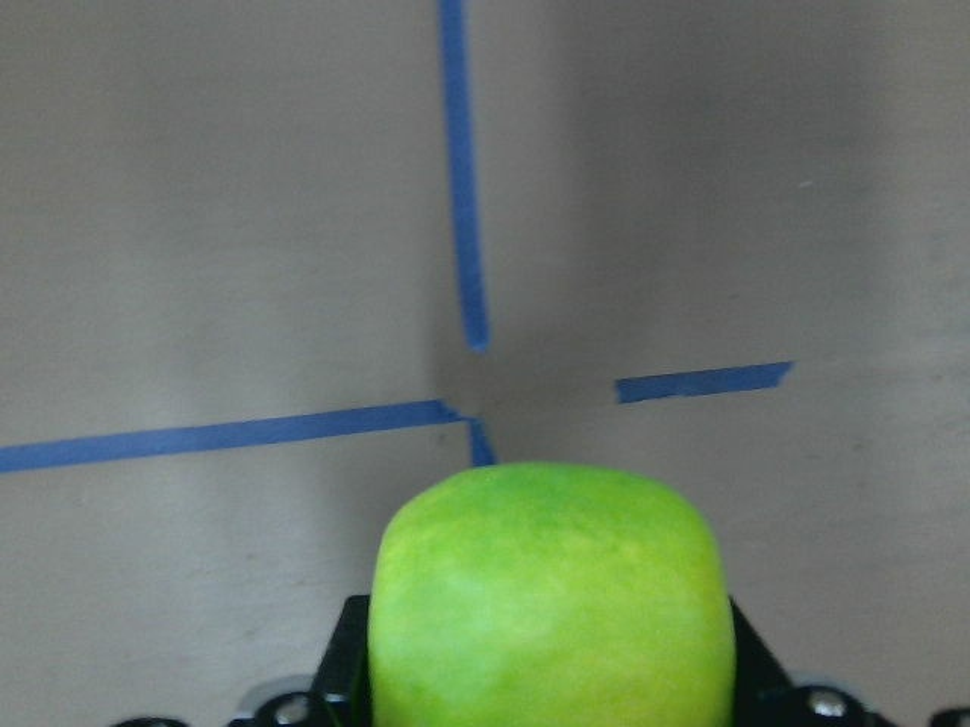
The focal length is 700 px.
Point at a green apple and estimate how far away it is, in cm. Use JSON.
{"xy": [550, 594], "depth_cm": 11.8}
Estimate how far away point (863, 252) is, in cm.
28.2
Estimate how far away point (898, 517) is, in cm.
30.3
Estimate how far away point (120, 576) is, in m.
0.278
